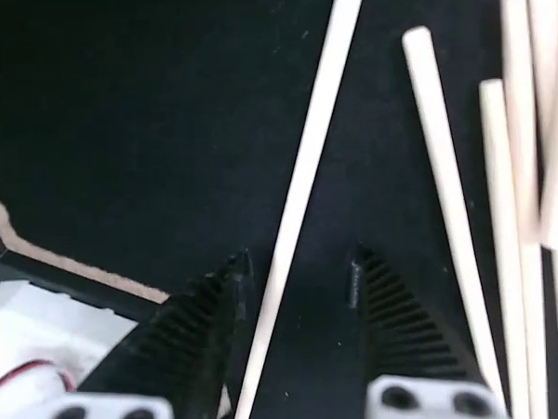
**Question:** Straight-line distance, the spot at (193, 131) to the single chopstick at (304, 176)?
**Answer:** about 3cm

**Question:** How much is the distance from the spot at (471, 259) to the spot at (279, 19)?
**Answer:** about 9cm

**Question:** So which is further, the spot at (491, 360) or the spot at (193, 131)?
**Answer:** the spot at (491, 360)

